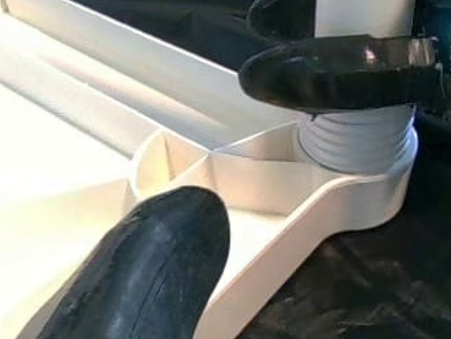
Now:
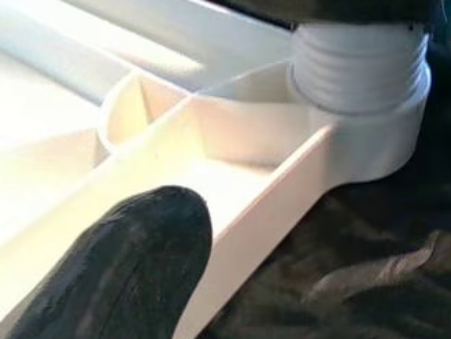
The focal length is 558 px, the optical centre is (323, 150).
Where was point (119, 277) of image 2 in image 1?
on the gripper
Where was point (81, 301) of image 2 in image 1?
on the gripper
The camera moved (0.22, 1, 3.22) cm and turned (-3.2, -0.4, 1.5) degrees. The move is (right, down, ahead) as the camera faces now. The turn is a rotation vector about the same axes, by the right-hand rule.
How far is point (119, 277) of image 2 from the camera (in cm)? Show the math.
Match in image 1: it moves with the camera, so can't triangulate
Depth ≈ 7.1 cm
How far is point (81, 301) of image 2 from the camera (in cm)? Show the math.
Match in image 1: it moves with the camera, so can't triangulate
Depth ≈ 6.5 cm
